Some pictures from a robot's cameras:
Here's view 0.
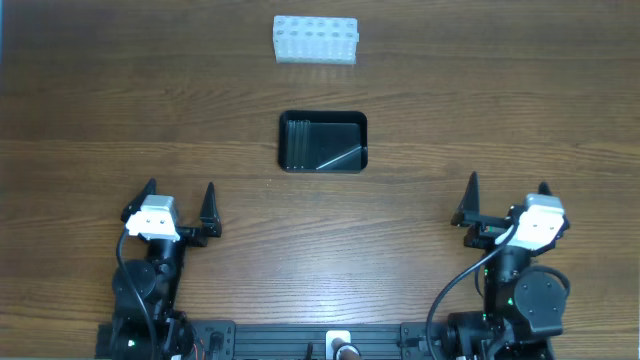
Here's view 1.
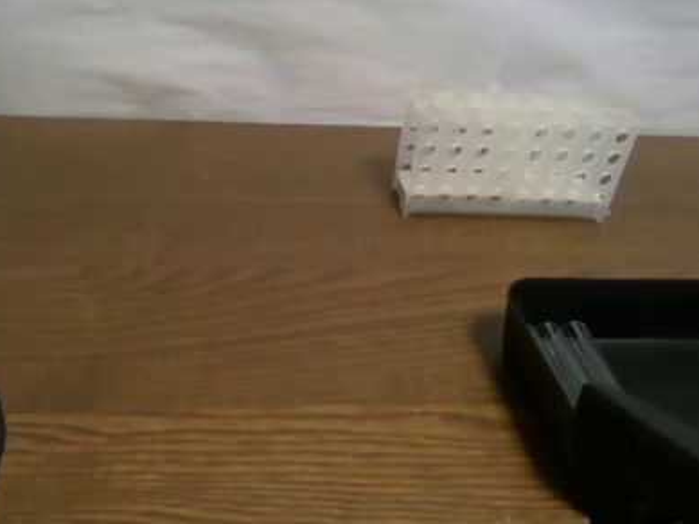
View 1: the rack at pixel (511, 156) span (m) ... 0.19
